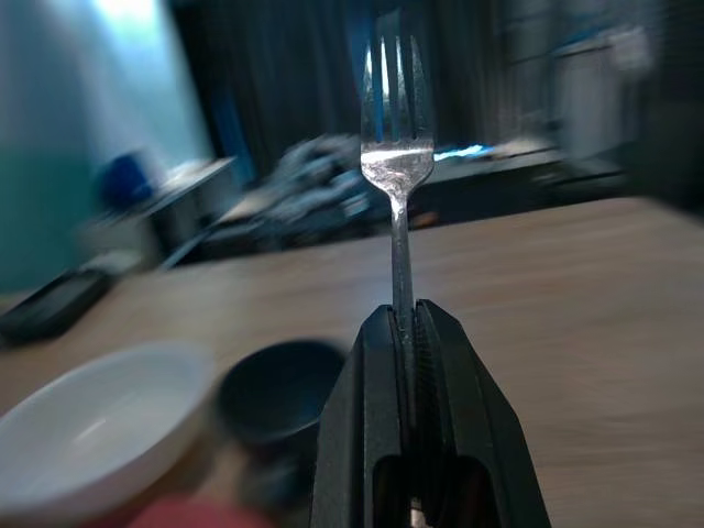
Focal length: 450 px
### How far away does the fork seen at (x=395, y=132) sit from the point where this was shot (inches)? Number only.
5.3

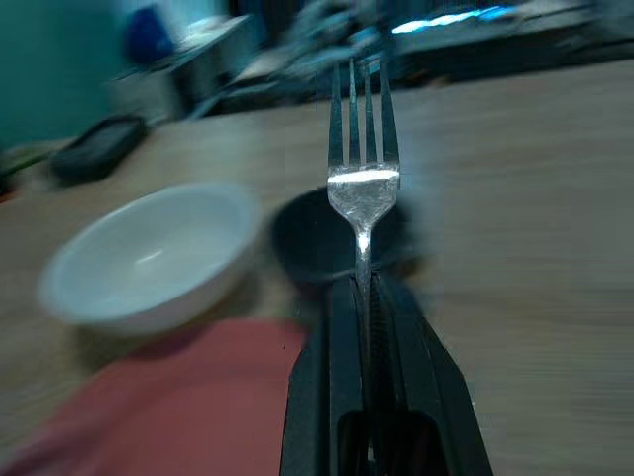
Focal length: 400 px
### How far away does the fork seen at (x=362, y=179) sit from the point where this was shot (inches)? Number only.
5.0

